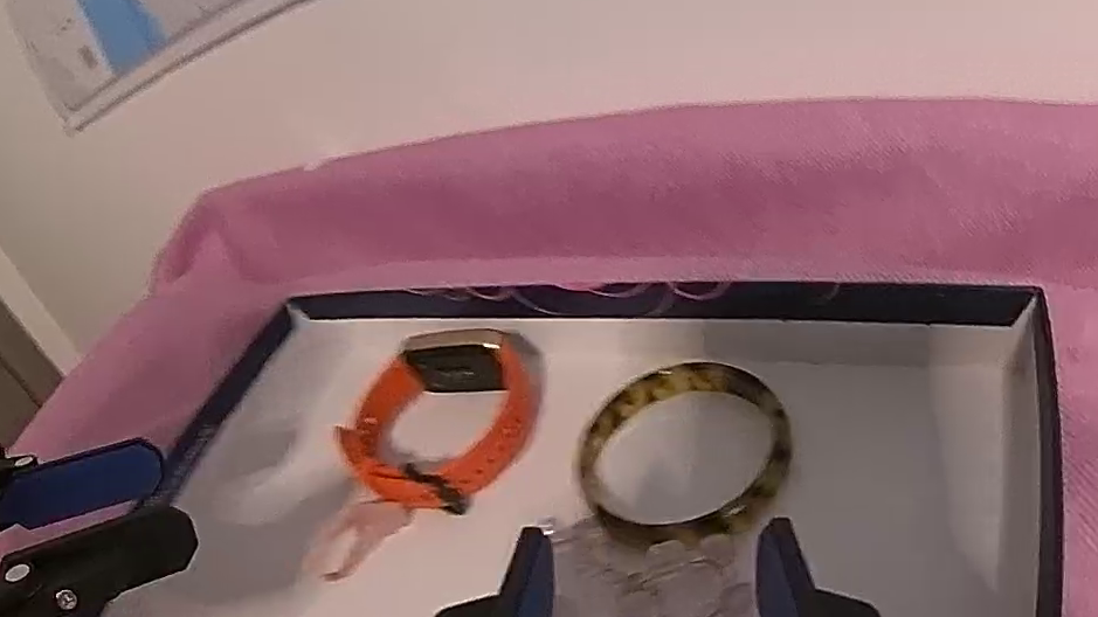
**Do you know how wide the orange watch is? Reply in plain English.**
Around 68 millimeters across.

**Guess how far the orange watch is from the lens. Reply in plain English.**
That's 244 millimeters.

